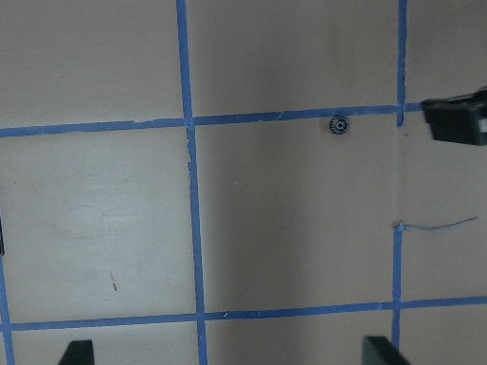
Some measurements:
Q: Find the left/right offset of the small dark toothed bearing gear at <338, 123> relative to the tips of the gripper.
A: Roughly 15.2 cm right for the small dark toothed bearing gear at <338, 123>.
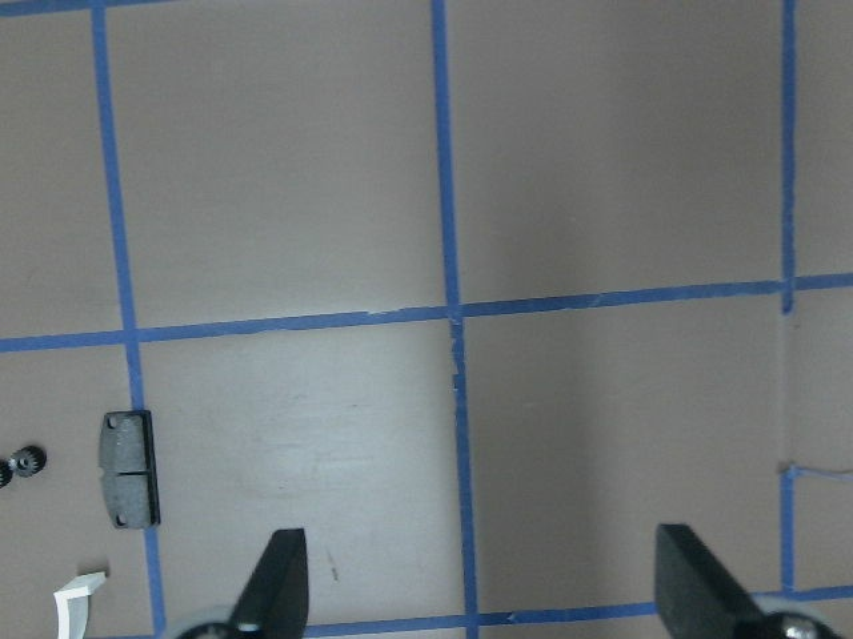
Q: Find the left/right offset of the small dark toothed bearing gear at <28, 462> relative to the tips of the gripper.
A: Roughly 31.1 cm left for the small dark toothed bearing gear at <28, 462>.
